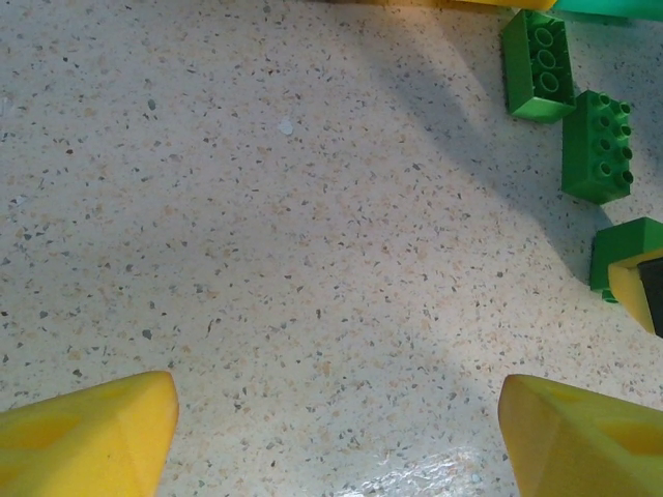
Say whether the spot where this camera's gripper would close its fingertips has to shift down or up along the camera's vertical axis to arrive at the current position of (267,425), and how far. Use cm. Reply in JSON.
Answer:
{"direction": "down", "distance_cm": 4.0}

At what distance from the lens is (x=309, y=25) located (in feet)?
0.733

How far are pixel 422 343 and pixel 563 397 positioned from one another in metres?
0.122

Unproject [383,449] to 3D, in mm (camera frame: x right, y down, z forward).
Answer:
(23, 90, 180)

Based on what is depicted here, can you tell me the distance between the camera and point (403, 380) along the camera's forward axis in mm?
190

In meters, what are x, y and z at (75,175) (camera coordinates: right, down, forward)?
(-0.110, -0.031, 0.171)

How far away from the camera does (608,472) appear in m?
0.058

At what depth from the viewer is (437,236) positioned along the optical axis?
21.4cm

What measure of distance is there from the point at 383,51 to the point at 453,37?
5.3 centimetres

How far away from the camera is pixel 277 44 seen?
21.5 cm

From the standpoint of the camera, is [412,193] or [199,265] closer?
[199,265]

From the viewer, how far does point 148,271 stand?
6.70 inches

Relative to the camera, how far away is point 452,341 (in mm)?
202

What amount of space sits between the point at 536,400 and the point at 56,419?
8.8cm

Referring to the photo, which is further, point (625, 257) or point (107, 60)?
point (625, 257)

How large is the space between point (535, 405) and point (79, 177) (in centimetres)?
18.5

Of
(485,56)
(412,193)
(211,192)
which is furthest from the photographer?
(485,56)

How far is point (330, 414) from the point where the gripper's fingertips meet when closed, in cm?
9.3

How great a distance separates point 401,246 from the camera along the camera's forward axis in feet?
0.677

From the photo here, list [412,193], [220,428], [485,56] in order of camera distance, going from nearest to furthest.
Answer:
[220,428]
[412,193]
[485,56]

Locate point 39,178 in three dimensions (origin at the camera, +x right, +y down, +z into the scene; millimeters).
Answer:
(-122, -29, 167)

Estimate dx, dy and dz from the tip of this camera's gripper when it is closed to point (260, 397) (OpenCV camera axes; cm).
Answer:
(-3.1, 2.9, 7.7)

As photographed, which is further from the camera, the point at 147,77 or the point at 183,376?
the point at 147,77

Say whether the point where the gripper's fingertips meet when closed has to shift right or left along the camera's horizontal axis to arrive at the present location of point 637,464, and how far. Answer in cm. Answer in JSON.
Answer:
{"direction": "right", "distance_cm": 4.2}

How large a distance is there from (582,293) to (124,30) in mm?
282

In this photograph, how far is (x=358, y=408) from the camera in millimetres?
181

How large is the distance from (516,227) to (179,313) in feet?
0.606
